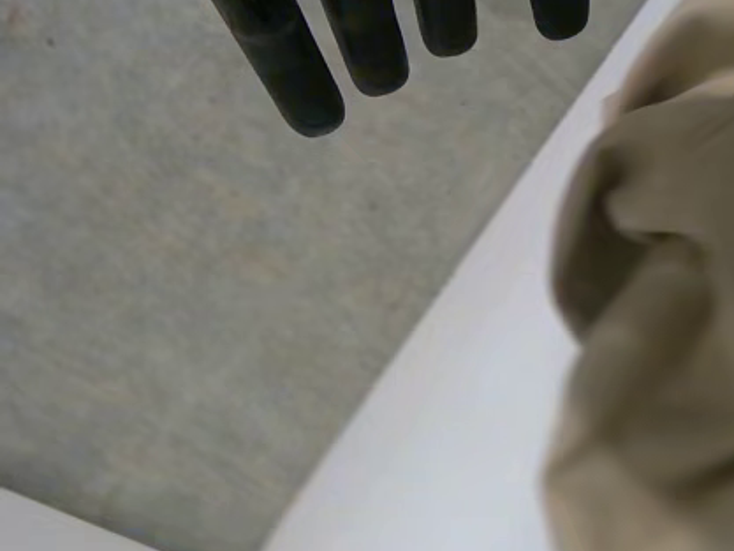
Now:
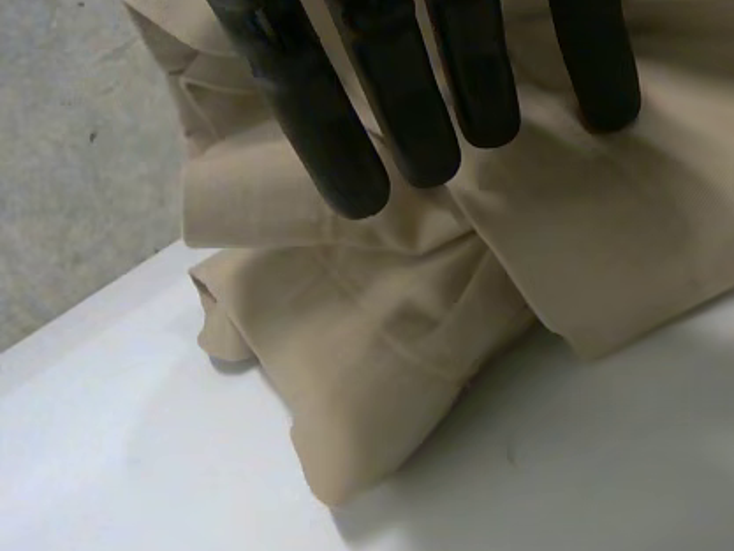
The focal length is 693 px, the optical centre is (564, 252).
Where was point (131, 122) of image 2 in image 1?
[394, 185]
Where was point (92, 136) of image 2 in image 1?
[372, 207]
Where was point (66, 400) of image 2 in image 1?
[473, 416]
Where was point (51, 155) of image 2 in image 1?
[350, 232]
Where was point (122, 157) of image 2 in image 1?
[397, 215]
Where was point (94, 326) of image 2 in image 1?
[441, 355]
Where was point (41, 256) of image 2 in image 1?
[369, 312]
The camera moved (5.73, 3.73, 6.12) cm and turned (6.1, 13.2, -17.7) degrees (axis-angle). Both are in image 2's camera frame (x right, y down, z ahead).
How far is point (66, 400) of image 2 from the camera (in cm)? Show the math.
Match in image 1: (473, 416)
Lens distortion: too large to triangulate
Estimated depth ≈ 33.9 cm
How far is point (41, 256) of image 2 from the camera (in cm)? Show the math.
Match in image 1: (369, 312)
Lens distortion: too large to triangulate
Estimated depth ≈ 52.5 cm
